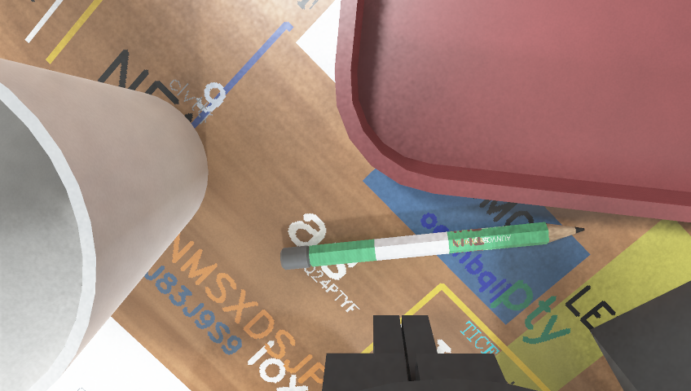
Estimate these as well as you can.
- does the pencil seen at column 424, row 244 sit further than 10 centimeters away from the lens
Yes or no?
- Yes
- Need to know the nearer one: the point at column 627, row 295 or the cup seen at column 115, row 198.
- The cup seen at column 115, row 198
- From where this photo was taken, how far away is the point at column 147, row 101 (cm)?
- 19.7 centimeters
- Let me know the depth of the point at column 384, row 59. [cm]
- 21.1 centimeters
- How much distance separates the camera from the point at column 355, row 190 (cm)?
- 22.6 centimeters
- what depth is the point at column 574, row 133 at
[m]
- 0.211 meters
